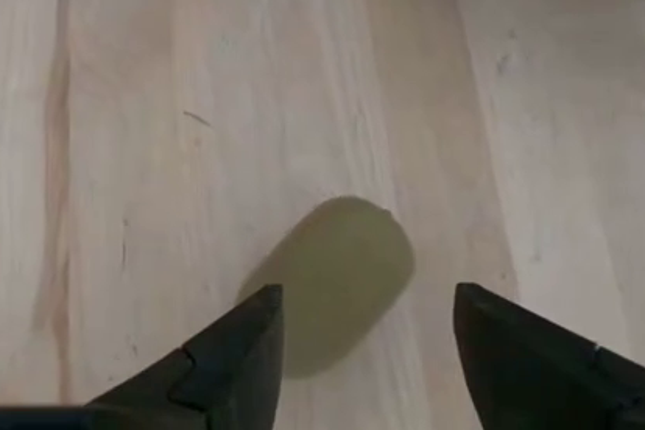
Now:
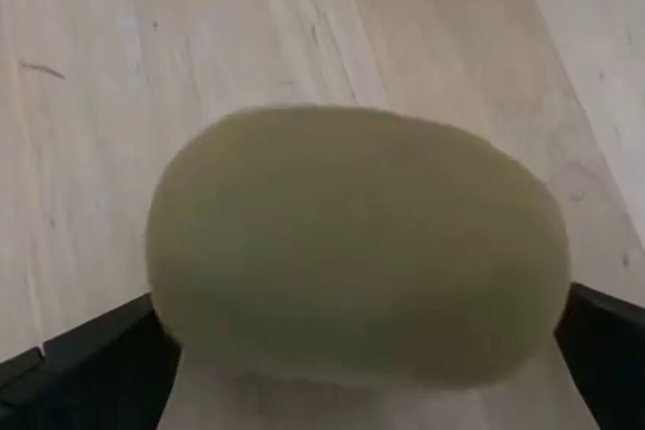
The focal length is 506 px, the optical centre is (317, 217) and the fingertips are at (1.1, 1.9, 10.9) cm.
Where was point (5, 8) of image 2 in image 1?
[176, 75]
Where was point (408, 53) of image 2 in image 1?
[407, 144]
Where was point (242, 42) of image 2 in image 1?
[314, 124]
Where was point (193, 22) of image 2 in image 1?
[287, 105]
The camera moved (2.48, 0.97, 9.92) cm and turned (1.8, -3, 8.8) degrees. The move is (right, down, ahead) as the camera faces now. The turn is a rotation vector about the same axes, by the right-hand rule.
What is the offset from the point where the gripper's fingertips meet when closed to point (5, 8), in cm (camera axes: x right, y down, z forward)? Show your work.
Match in image 1: (176, 75)
Lens distortion: small
With the camera's turn undone = (176, 75) rotated by (-1.8, 3, -8.8) degrees = (187, 114)
Disparity in x = 187 - 5 = 182 px
Pixels from centre = 187 - 317 = -130 px
Depth = (focal length · move right - pixels from centre · move ahead) / disparity = (506 · 2.48 - (-130) · 9.92) / 182 = (1254.88 - (-1289.6)) / 182 = 2544.48 / 182 = 14.0 cm
Right of the camera ≈ -8.8 cm
Down from the camera ≈ -5.9 cm
From the fingertips = (right, down, depth) - fingertips = (-8.8, -5.9, 14.0) - (1.1, 1.9, 10.9) = (-9.9, -7.8, 3.1) cm
Between the fingers? no
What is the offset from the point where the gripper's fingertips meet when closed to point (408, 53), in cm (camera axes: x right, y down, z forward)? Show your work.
Match in image 1: (407, 144)
Lens distortion: small
With the camera's turn undone = (407, 144) rotated by (-1.8, 3, -8.8) degrees = (423, 144)
Disparity in y = 144 - 53 = 91 px
Pixels from centre = 144 - 217 = -73 px
Depth = (focal length · move down - pixels from centre · move ahead) / disparity = (506 · 0.97 - (-73) · 9.92) / 91 = (490.82 - (-724.16)) / 91 = 1214.98 / 91 = 13.4 cm
Right of the camera = (x - centre x) · depth / focal length = (408 - 317) · 13.4 / 506 = 2.4 cm
Down from the camera = (y - centre y) · depth / focal length = (53 - 217) · 13.4 / 506 = -4.3 cm
From the fingertips = (right, down, depth) - fingertips = (2.4, -4.3, 13.4) - (1.1, 1.9, 10.9) = (1.3, -6.2, 2.5) cm
Between the fingers? no
